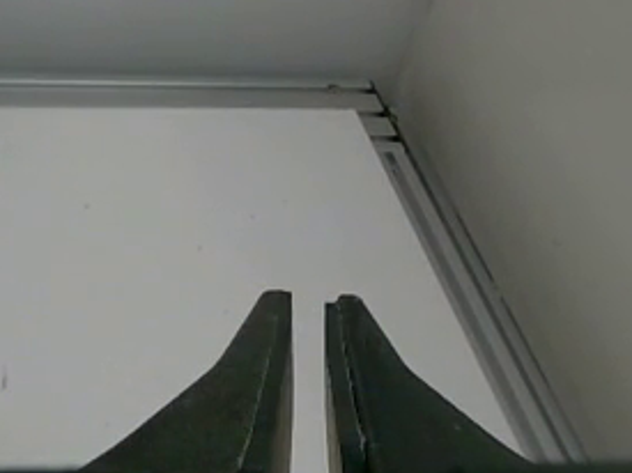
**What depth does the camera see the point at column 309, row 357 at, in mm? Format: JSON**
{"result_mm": 522}

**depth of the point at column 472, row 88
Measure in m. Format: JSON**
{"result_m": 0.666}

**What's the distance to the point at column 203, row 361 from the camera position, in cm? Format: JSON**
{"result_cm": 50.3}

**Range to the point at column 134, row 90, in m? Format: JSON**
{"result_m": 0.672}

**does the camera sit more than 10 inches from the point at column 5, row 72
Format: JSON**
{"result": true}

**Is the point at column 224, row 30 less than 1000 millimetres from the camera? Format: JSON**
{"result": true}

